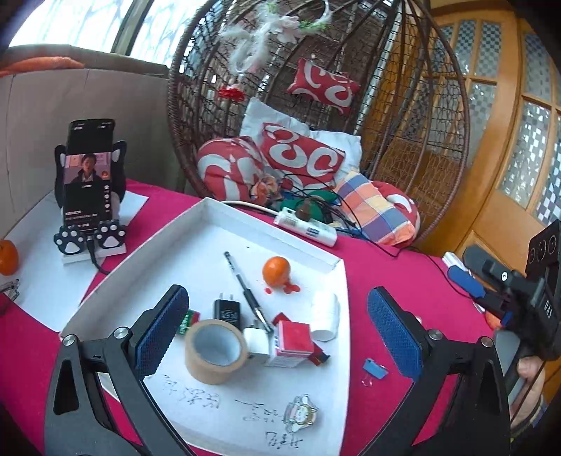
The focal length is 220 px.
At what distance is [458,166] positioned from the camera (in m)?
0.565

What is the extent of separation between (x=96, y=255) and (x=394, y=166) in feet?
3.428

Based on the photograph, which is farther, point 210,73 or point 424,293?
point 210,73

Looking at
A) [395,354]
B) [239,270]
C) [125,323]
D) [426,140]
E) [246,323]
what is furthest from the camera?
[426,140]

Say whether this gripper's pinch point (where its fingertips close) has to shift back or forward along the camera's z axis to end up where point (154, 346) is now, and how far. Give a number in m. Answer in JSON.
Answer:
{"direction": "back", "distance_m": 0.062}

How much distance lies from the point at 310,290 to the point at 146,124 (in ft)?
2.290

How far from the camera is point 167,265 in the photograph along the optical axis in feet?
0.825

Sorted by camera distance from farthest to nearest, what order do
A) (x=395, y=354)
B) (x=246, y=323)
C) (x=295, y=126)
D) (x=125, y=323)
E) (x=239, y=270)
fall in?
(x=295, y=126), (x=239, y=270), (x=246, y=323), (x=125, y=323), (x=395, y=354)

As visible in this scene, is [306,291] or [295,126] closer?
[306,291]

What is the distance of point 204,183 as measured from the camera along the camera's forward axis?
1.457ft

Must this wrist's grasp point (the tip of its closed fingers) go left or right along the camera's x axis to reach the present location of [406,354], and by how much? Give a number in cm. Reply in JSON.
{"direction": "right", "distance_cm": 5.2}

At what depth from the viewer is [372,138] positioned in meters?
0.938

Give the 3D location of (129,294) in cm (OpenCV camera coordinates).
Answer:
(-16.5, 7.2, 19.2)

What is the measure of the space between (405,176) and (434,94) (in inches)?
16.56

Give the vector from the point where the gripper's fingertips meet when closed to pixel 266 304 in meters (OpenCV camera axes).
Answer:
(-0.014, 0.061, 0.136)

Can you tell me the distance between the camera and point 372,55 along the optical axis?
0.677m

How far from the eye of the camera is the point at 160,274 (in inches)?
9.26

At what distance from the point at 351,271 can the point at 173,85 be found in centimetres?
52.9

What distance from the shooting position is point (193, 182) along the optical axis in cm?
42.4

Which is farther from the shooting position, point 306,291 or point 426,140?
point 426,140

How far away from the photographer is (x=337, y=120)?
0.971 metres

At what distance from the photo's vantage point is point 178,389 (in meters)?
0.139

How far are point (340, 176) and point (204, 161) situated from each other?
63.2cm

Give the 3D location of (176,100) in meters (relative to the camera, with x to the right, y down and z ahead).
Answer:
(-0.208, -0.265, 0.350)

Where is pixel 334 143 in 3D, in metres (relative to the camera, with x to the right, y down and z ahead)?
(0.266, -0.402, 0.928)

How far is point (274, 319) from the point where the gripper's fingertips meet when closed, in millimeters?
131

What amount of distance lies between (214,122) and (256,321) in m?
0.680
